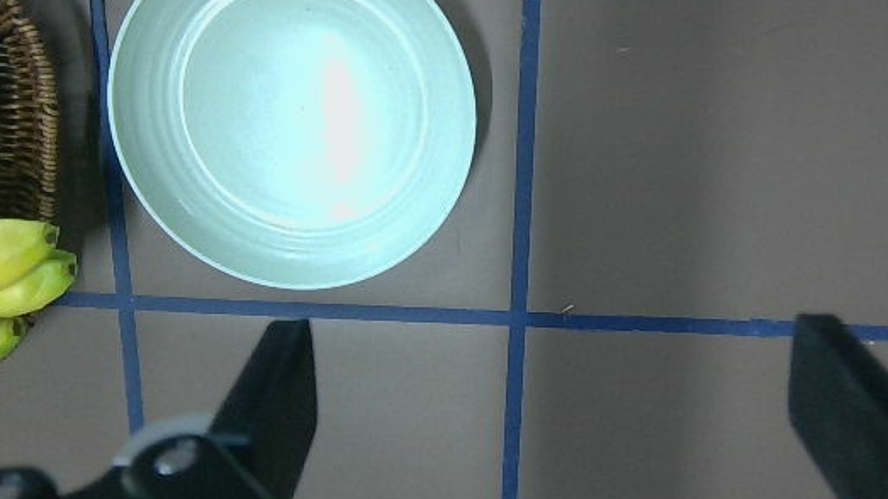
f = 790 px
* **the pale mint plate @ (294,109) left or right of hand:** Left
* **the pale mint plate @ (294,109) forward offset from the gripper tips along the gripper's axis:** 28.0 cm
